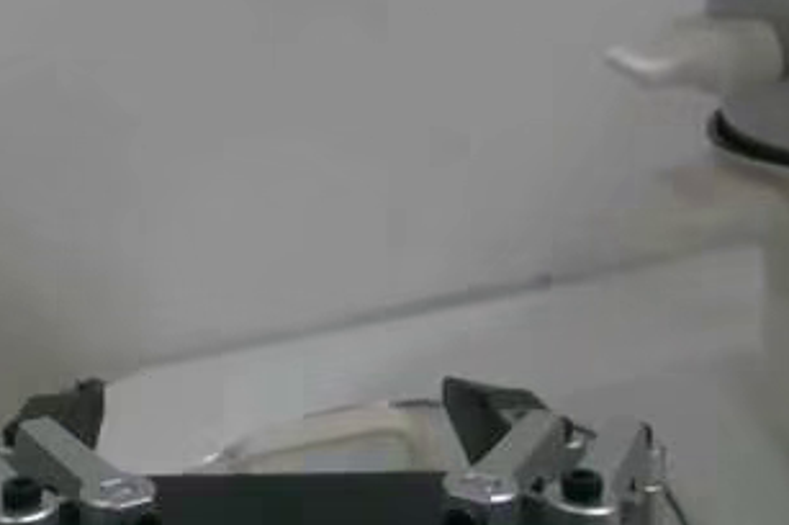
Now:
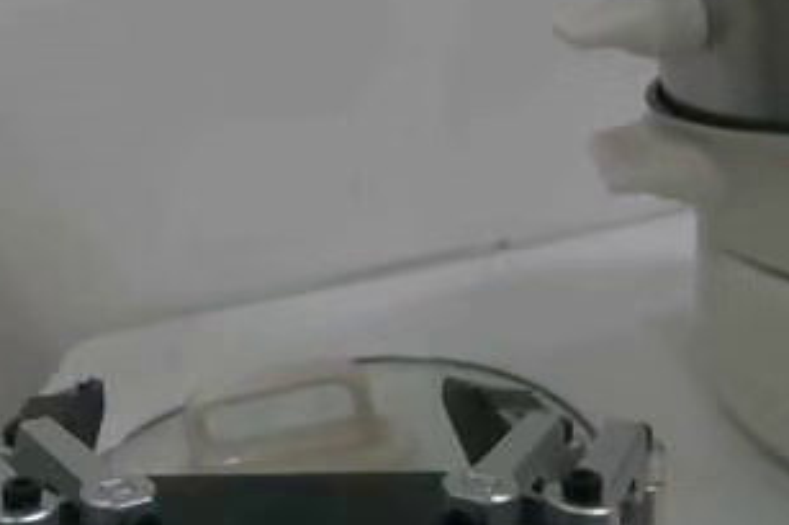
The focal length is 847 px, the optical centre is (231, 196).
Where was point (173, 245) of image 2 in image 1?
[205, 281]
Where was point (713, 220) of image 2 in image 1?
[786, 261]
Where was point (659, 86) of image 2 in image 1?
[721, 123]
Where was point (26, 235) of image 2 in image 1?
[56, 272]
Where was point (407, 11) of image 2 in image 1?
[441, 42]
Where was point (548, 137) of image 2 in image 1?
[588, 168]
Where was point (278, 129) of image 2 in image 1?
[311, 163]
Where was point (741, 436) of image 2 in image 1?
out of view
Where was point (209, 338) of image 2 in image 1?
[244, 377]
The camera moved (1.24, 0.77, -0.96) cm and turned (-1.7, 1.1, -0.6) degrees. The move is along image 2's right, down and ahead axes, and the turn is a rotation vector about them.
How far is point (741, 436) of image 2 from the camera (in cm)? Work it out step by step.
Match in image 1: out of view, so can't triangulate
Estimated depth ≈ 37.0 cm
